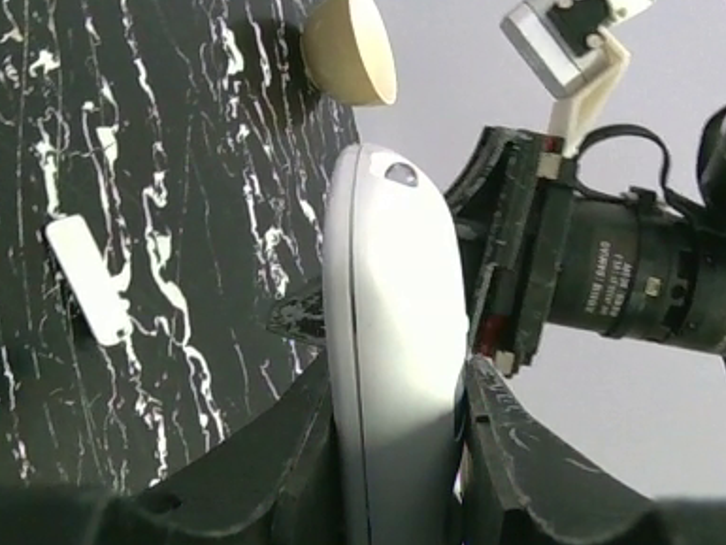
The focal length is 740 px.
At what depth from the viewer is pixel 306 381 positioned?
0.124 meters

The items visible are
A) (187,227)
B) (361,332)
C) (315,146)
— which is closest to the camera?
(361,332)

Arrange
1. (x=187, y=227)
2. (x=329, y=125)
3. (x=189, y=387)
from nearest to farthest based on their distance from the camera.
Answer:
(x=189, y=387) < (x=187, y=227) < (x=329, y=125)

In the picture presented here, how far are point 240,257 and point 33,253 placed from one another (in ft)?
0.589

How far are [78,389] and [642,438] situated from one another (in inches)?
24.28

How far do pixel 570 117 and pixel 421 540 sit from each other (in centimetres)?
21.6

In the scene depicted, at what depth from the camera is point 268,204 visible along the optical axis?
0.546m

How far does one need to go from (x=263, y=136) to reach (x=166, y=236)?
170 millimetres

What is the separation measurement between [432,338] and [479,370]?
0.032 m

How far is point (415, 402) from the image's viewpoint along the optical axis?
0.102 m

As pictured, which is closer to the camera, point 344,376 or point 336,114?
point 344,376

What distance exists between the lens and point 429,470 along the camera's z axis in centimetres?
10.4

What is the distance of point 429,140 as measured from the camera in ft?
2.722

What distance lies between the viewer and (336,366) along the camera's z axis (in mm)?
102

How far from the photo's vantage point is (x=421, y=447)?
103mm

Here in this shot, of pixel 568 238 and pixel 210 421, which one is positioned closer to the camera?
pixel 568 238

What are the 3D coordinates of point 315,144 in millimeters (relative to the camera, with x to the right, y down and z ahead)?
(-42, -115, 667)

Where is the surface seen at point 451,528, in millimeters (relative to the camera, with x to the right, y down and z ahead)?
(13, 38, 108)

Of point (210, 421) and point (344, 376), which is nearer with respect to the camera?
point (344, 376)

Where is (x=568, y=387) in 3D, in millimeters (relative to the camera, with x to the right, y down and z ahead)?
(223, 125, 785)

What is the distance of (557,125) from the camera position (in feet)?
0.946

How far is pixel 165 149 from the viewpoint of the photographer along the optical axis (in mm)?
432

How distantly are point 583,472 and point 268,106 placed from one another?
1.744 ft
